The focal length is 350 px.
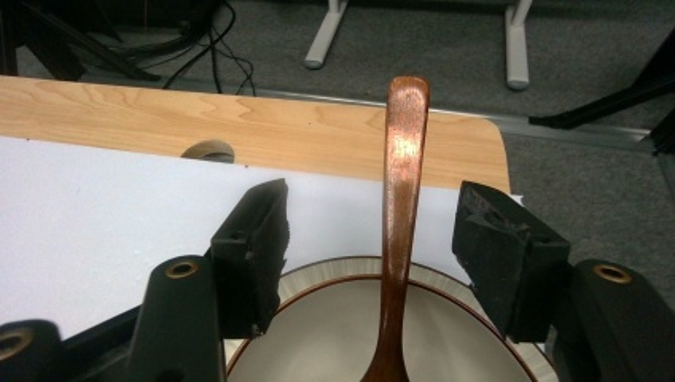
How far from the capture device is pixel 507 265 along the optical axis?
0.077 m

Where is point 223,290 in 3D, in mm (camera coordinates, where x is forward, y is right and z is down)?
(68, -22, 20)

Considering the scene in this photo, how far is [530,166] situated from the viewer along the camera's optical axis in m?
1.046

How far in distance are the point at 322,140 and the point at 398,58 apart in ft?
3.942

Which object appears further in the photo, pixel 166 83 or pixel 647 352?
pixel 166 83

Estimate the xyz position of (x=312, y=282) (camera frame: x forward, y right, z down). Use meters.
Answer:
(0.178, -0.012, 0.047)

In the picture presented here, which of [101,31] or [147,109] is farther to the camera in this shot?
[101,31]

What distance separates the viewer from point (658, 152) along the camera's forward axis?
1.037 meters

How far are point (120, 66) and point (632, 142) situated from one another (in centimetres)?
180.5

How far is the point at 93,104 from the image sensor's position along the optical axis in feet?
1.163

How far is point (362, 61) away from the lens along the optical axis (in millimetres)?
1378

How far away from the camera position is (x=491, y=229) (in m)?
0.083

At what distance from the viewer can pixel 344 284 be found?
13.9 centimetres

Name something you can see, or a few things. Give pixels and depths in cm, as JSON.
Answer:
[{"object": "wooden spoon", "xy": [398, 209], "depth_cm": 12.2}]

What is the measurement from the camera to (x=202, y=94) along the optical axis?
13.92 inches

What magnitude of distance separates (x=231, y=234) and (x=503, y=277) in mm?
60

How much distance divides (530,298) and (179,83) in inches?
59.66

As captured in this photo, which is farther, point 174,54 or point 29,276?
point 174,54
